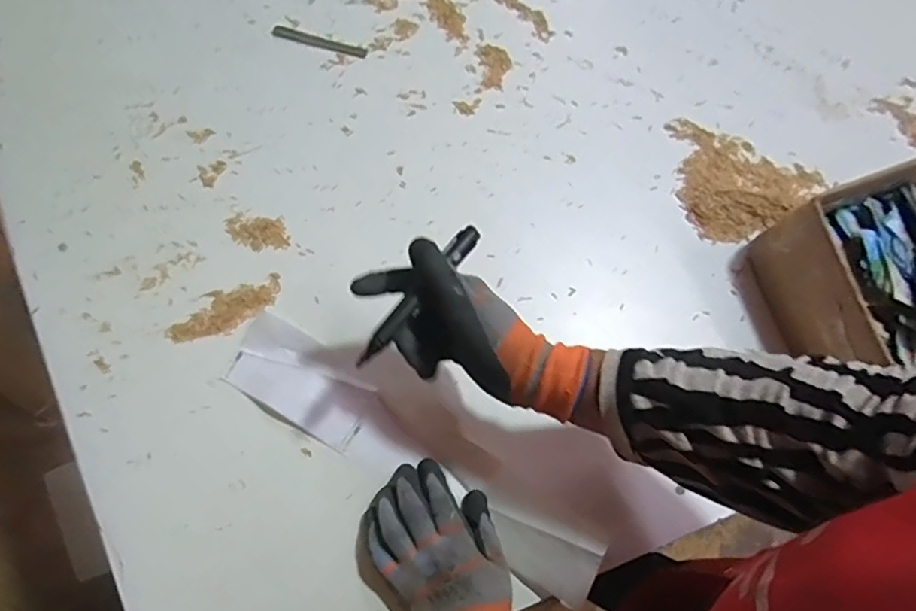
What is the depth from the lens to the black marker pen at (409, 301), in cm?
41.1
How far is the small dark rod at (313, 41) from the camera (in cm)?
57.6
